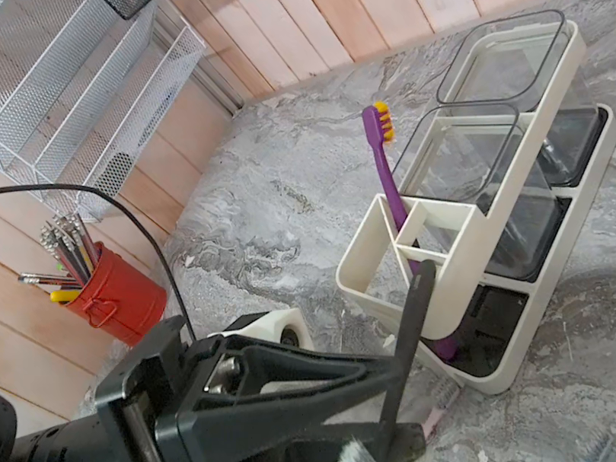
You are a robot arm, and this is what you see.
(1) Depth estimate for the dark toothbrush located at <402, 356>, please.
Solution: 19.7 centimetres
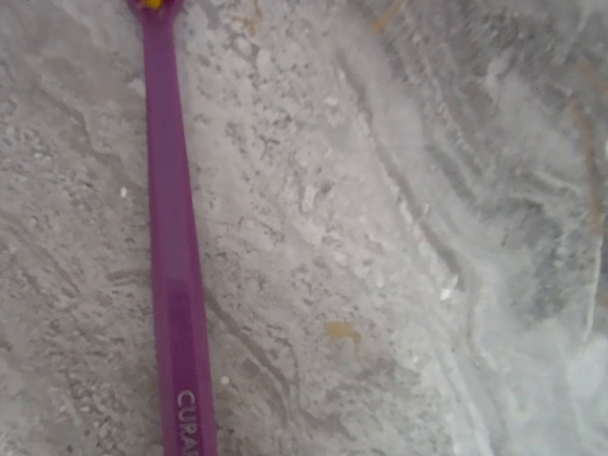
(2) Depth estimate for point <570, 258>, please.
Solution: 11.7 centimetres
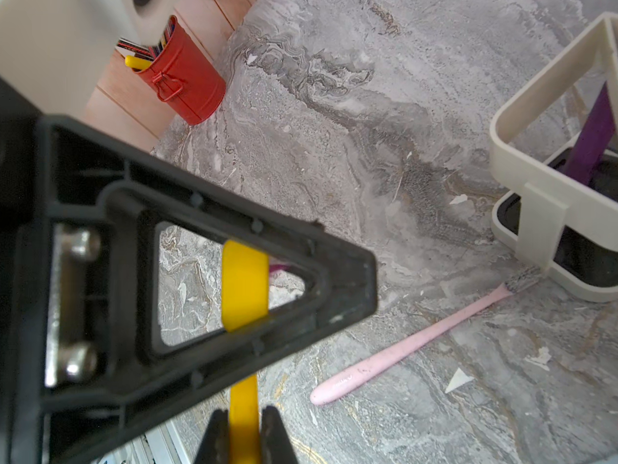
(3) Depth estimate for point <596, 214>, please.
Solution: 17.2 centimetres
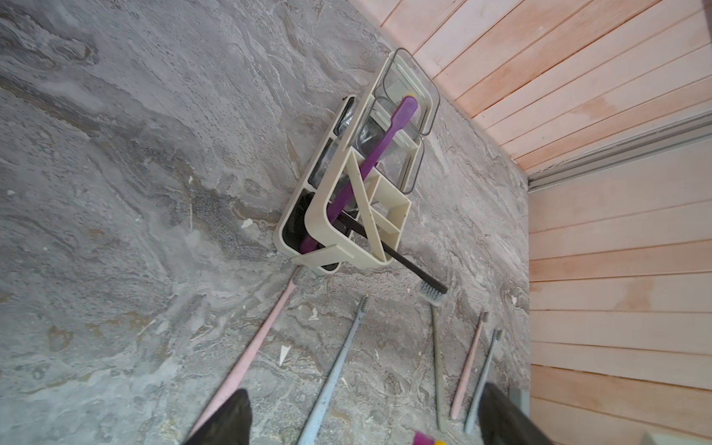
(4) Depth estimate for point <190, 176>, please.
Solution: 27.5 centimetres
